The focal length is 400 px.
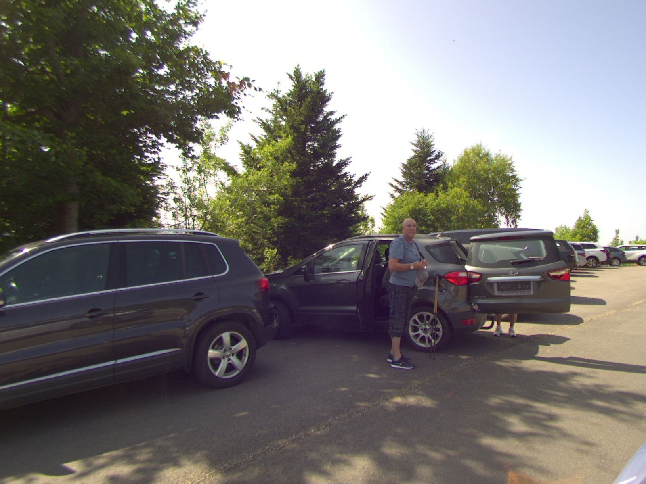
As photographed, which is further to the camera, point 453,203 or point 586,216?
point 586,216

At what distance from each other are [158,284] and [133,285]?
0.71 feet

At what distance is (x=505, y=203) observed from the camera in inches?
1177

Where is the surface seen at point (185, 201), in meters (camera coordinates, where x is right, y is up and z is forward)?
(-3.27, 0.93, 9.73)

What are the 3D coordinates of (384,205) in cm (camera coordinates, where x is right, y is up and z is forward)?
(461, 262, 2947)

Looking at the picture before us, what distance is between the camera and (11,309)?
329 cm

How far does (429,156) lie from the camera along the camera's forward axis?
1133 inches

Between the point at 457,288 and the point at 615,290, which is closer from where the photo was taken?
the point at 457,288

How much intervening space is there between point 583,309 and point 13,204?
1109 centimetres

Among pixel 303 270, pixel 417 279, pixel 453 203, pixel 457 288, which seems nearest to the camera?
pixel 417 279

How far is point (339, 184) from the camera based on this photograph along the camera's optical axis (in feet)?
46.4

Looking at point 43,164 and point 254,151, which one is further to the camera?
point 254,151

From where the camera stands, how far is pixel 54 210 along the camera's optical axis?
23.3ft

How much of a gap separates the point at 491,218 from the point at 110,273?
89.9 ft

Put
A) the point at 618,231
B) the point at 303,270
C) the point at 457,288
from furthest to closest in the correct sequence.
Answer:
the point at 618,231, the point at 303,270, the point at 457,288

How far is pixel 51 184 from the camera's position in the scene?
6268 mm

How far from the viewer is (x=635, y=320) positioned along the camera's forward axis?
744 cm

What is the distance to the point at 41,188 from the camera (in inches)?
252

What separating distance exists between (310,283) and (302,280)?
0.18m

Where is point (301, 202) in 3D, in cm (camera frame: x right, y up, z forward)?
(-77, 140, 1490)

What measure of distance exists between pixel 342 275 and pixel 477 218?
26.8 meters

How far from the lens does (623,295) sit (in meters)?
11.0

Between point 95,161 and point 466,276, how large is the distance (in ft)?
21.3
